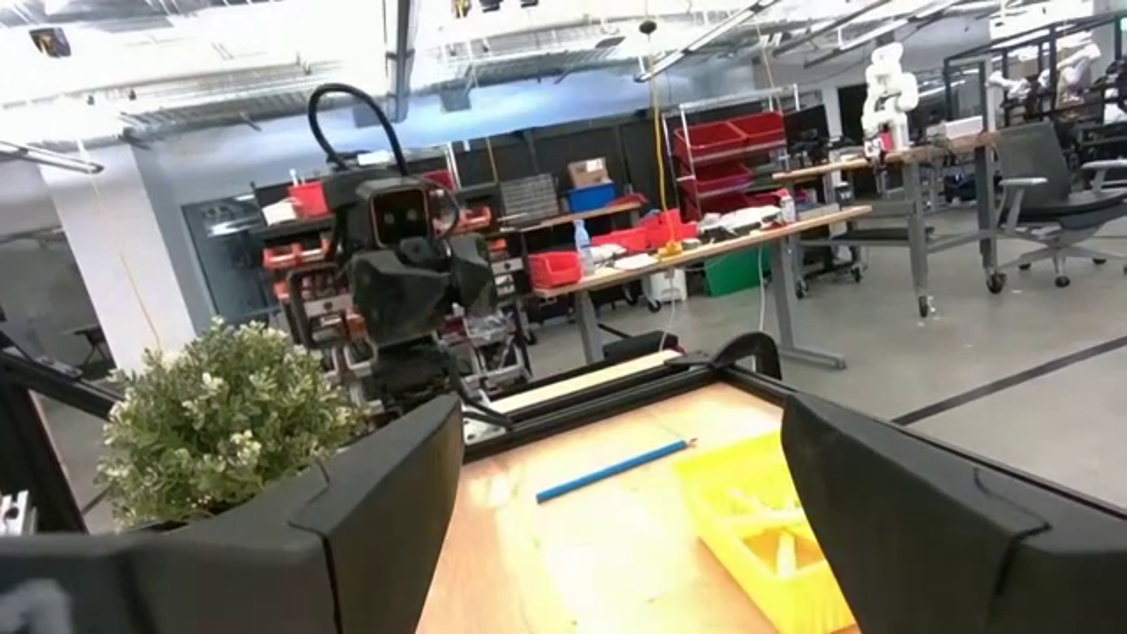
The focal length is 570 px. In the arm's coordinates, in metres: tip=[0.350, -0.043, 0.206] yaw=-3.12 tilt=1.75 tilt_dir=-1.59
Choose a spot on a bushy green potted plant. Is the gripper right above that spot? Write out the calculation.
Bushy green potted plant: at (233, 412)
Spot straight below the gripper: below the image
Offset right in the image ~ -0.281 m
Offset up in the image ~ 0.304 m
Image right, in the arm's axes = (cos(yaw), sin(yaw)) = (cos(-3.12), sin(-3.12)) = (-1.000, -0.022)
Image up, in the arm's axes = (-sin(yaw), cos(yaw)) = (0.022, -1.000)
Move = offset right * image right + offset up * image up = -0.281 * (-1.000, -0.022) + 0.304 * (0.022, -1.000) = (0.288, -0.298) m
New position = tip + move = (0.350, -0.043) + (0.288, -0.298) = (0.638, -0.341) m
Distance to move = sqrt(0.288**2 + (-0.298)**2) = 0.414 m
Lined up (within 0.02 m)? 0.414 >= 0.02, so no
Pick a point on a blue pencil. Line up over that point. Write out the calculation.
Blue pencil: at (550, 493)
Spot straight below the gripper: below the image
Offset right in the image ~ -0.073 m
Offset up in the image ~ 0.391 m
Image right, in the arm's axes = (cos(yaw), sin(yaw)) = (cos(-3.12), sin(-3.12)) = (-1.000, -0.022)
Image up, in the arm's axes = (-sin(yaw), cos(yaw)) = (0.022, -1.000)
Move = offset right * image right + offset up * image up = -0.073 * (-1.000, -0.022) + 0.391 * (0.022, -1.000) = (0.082, -0.389) m
New position = tip + move = (0.350, -0.043) + (0.082, -0.389) = (0.432, -0.432) m
Distance to move = sqrt(0.082**2 + (-0.389)**2) = 0.398 m
Lined up to begin with (within 0.02 m)? 0.398 >= 0.02, so no
